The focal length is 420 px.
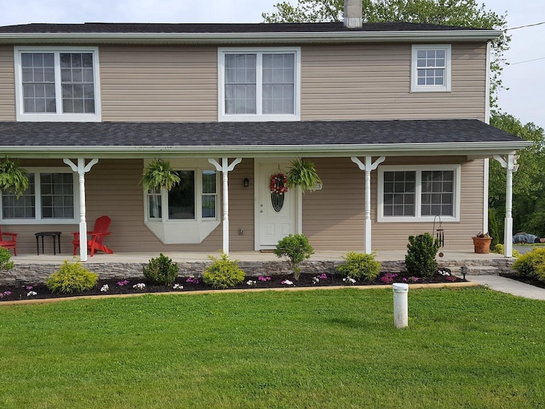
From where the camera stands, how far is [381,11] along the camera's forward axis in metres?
21.7

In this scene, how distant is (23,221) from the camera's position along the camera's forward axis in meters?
9.33

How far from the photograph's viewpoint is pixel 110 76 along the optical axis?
31.5 ft

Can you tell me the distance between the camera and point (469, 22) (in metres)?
20.4

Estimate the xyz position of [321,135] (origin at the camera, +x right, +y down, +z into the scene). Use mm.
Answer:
(1034, -1474, 9081)

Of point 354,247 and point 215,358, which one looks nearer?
point 215,358

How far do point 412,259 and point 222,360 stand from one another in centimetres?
517

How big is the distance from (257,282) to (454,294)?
347 centimetres

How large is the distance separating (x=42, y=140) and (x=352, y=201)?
7.00m

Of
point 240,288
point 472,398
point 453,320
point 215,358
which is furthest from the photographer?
point 240,288

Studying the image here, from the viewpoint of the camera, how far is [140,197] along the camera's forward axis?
9648 mm

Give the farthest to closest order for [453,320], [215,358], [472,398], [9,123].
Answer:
1. [9,123]
2. [453,320]
3. [215,358]
4. [472,398]

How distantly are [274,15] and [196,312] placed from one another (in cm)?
2100

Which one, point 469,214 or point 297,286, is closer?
point 297,286

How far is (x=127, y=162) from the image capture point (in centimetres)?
959

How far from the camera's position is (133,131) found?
29.5 ft

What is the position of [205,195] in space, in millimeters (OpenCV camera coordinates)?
(-1593, -208, 9771)

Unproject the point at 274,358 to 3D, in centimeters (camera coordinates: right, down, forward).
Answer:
(1, 163, 443)

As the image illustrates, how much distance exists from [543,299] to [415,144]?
11.5 feet

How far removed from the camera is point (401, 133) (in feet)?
30.5

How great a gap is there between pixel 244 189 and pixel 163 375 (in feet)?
20.7

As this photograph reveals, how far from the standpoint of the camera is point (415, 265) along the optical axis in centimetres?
831
